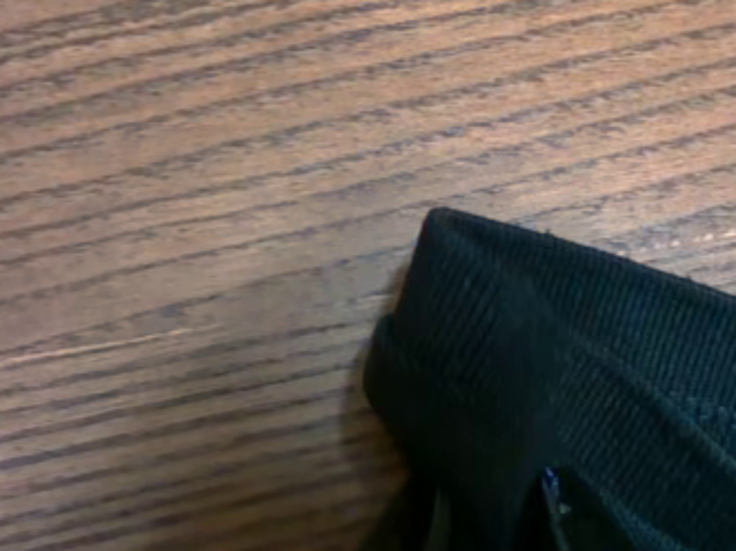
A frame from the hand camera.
For this image, determine the depth of the surface at (101, 294).
A: 0.06 meters B: 0.11 meters C: 0.03 meters
B
Can you measure the surface at (579, 178) to the surface at (101, 294)?
A: 0.08 meters B: 0.14 meters C: 0.04 meters
A
Give me the range from the camera to the surface at (559, 18).
A: 0.13 meters B: 0.06 meters
A
How far does the surface at (579, 178) lie from the point of view of this shot?
A: 0.25 meters B: 0.12 meters
B
What's the distance from my viewpoint to the surface at (5, 294)?
A: 0.12 meters B: 0.06 meters
A
